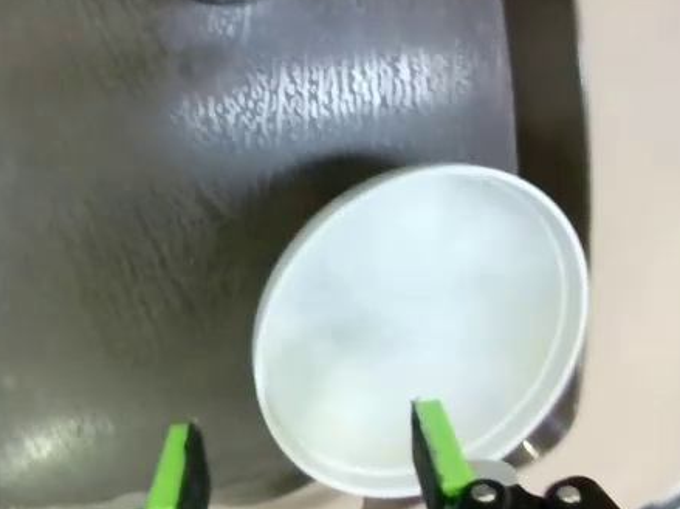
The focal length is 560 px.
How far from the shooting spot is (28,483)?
0.628ft

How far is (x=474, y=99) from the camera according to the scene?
0.715ft

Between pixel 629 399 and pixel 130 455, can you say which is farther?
pixel 629 399

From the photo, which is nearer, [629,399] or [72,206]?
[72,206]

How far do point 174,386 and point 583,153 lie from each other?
0.195 metres

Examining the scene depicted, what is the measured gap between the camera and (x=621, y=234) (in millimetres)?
281

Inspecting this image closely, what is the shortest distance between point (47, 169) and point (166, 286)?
5.9 cm

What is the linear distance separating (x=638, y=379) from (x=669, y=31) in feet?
0.702

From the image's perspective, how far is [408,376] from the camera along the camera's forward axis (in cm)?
21.9

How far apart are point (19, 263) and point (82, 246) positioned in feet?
0.076

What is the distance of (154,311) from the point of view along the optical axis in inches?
7.64

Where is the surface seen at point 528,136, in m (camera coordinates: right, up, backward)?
(0.080, 0.048, -0.223)

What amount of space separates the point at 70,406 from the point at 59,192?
82 millimetres

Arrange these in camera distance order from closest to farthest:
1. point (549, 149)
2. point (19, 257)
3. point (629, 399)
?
point (19, 257)
point (549, 149)
point (629, 399)

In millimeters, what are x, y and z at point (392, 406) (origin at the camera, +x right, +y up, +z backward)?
(21, -60, -216)

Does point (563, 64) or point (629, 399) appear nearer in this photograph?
point (563, 64)

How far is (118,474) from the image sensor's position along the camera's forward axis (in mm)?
205

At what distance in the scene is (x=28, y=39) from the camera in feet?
0.485

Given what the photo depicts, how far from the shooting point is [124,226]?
0.179 meters

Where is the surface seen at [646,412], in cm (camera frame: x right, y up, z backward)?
(21.7, -11.1, -34.5)

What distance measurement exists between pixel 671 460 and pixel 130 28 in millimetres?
468

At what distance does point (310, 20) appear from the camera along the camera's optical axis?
18.3 cm

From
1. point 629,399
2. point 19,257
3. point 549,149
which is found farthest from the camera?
point 629,399
